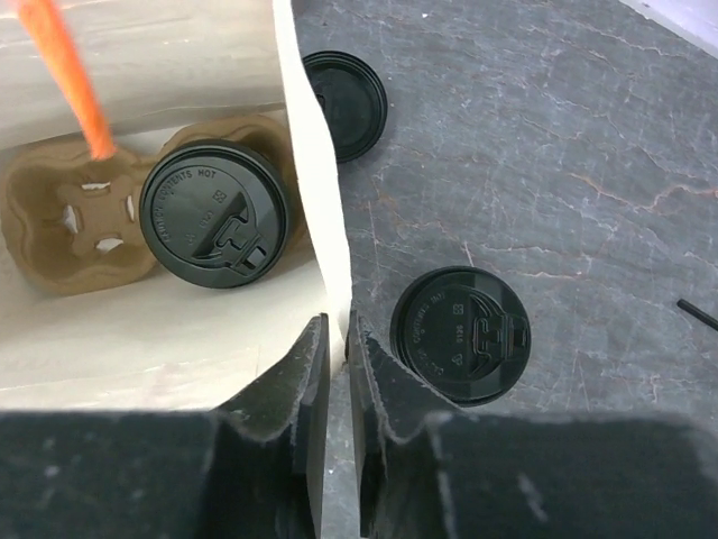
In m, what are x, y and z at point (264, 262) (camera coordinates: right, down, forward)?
(-0.050, -0.004, 0.254)

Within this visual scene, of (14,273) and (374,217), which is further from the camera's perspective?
(374,217)

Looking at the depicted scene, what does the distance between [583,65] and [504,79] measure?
79 millimetres

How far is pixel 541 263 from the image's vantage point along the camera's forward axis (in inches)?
16.59

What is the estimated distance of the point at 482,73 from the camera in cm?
44.8

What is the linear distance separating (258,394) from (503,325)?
0.801 ft

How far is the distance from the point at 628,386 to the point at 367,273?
0.238 metres

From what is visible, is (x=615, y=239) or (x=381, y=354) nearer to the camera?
(x=381, y=354)

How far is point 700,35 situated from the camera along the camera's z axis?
470 mm

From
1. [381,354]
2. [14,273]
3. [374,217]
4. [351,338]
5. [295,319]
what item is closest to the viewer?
[381,354]

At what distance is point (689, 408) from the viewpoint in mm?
410

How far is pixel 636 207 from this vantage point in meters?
0.437

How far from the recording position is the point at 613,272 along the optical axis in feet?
1.394

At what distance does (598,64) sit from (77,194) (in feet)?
1.490

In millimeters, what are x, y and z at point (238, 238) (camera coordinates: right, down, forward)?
(-63, -16, 251)

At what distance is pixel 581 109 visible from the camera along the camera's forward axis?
44.9 centimetres

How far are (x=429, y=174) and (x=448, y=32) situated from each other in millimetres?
142

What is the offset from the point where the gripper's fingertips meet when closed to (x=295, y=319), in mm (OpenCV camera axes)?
(-25, 7, 88)

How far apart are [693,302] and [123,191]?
0.461 metres

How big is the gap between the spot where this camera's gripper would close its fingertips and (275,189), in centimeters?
12.1

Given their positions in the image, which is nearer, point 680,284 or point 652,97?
point 680,284

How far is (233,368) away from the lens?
0.208m

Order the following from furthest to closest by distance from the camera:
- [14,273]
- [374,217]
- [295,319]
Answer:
[374,217] → [14,273] → [295,319]

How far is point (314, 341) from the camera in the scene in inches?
4.63

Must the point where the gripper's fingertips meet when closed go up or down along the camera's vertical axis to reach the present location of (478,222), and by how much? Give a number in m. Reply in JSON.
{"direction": "up", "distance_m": 0.058}

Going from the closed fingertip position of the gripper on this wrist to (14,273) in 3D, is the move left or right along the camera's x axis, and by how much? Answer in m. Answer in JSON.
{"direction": "left", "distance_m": 0.191}

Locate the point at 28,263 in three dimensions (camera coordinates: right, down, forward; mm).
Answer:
(-190, -4, 271)
